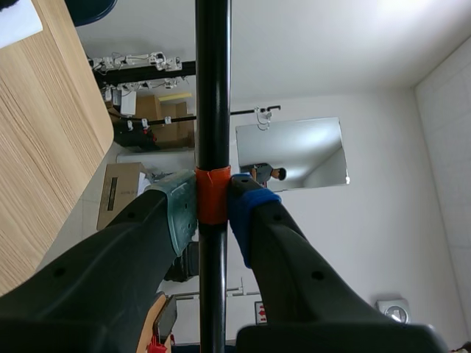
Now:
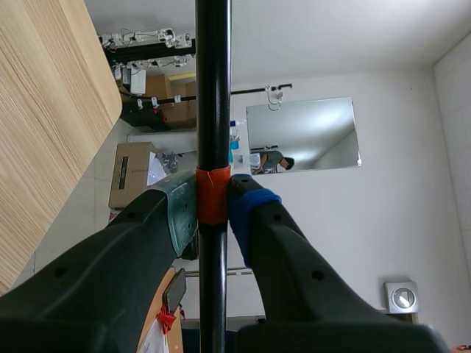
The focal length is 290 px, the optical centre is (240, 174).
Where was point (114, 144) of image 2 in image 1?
[103, 166]
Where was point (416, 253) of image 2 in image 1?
[407, 270]
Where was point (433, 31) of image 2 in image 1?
[413, 56]
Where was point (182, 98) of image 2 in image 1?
[173, 120]
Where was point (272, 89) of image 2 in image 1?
[261, 110]
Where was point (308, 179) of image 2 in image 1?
[298, 198]
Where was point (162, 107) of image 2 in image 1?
[152, 127]
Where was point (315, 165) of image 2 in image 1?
[304, 184]
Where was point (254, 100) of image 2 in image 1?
[243, 120]
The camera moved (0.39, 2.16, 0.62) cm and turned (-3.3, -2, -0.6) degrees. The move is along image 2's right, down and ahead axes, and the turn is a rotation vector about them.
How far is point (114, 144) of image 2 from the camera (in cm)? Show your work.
In image 1: (103, 166)
Lens distortion: small
Corrected for the turn = (103, 166) rotated by (3.3, 2, 0.6) degrees = (115, 148)
Parallax in y = 148 - 144 = 4 px, too small to triangulate
Depth: about 198.3 cm
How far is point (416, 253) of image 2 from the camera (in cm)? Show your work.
In image 1: (407, 270)
Lens distortion: small
Corrected for the turn = (407, 270) rotated by (3.3, 2, 0.6) degrees = (417, 255)
Parallax in y = 255 - 253 = 2 px, too small to triangulate
Depth: about 234.5 cm
